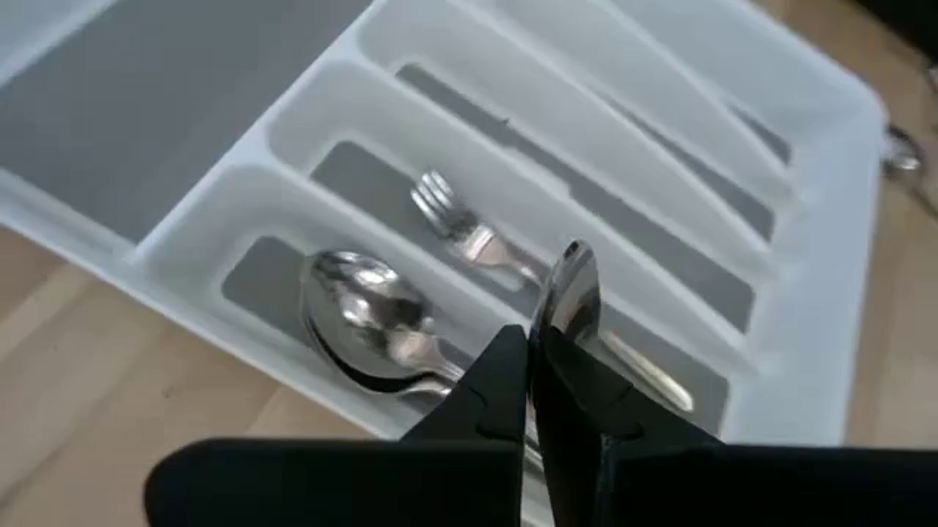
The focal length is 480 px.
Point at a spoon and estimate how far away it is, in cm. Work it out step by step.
Location: (370, 321)
Edge pixels: (338, 367), (413, 287)
Size in the image = √((413 - 338)² + (367 - 287)²) = 110 px
Physical size ≈ 4.1 cm
Distance = focal length × physical size / size in the image = 480 × 4.1 / 110 = 17.9 cm
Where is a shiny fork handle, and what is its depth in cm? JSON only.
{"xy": [636, 360], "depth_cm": 23.1}
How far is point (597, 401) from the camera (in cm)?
6.9
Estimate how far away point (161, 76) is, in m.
0.21
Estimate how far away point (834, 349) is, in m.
0.22
